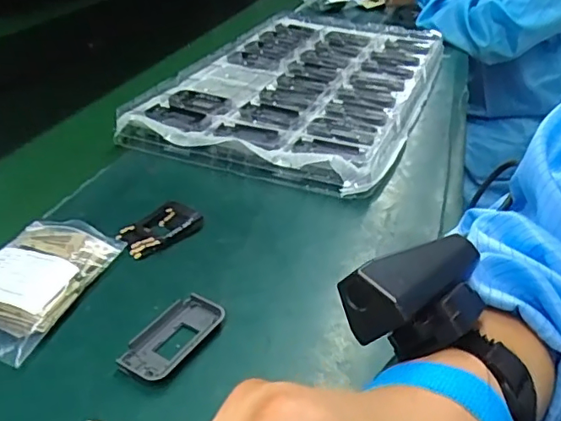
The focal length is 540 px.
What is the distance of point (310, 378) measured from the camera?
0.349 metres

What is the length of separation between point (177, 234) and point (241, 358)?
0.462ft

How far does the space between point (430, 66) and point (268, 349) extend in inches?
23.64

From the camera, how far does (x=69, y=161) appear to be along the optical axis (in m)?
0.580

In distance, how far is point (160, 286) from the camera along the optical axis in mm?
413

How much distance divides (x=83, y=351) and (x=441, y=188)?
0.369m

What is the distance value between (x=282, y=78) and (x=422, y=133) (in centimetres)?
20.6

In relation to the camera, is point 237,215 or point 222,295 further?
point 237,215

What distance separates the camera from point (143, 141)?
60.0 centimetres

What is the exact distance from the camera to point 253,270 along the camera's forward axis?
1.439ft

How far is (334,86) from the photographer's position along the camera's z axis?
69.4cm

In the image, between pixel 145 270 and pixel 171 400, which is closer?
pixel 171 400

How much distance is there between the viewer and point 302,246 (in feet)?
1.533

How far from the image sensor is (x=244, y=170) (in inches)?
21.76

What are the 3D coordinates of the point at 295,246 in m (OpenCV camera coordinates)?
(0.013, 0.031, 0.468)

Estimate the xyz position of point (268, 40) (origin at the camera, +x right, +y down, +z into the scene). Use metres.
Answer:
(-0.020, -0.275, 0.866)

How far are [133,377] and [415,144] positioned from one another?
424 mm

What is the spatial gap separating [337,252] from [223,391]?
0.167 meters

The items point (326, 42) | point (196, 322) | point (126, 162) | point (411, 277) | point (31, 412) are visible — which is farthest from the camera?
point (326, 42)

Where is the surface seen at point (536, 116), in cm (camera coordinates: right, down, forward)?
(53.1, -19.5, 110.9)

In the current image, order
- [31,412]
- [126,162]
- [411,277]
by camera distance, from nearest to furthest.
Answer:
[411,277] < [31,412] < [126,162]

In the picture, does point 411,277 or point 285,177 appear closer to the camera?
point 411,277

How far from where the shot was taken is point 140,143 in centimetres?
60.2
